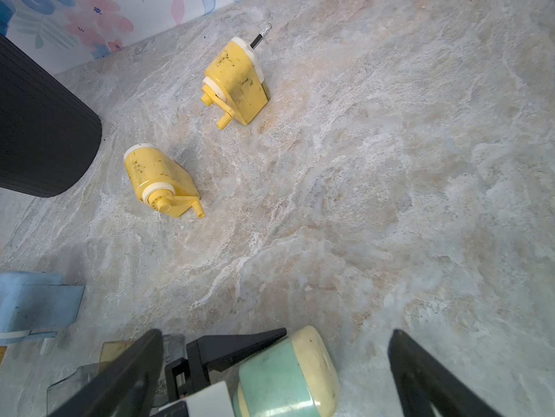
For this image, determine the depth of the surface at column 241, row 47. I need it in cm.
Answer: 28.7 cm
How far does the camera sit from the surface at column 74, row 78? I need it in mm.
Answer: 530 mm
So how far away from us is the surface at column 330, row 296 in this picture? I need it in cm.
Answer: 25.4 cm
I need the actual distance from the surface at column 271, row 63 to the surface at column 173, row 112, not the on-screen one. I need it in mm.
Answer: 185 mm
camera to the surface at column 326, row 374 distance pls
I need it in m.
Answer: 0.173 m
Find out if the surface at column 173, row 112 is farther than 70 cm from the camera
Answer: no
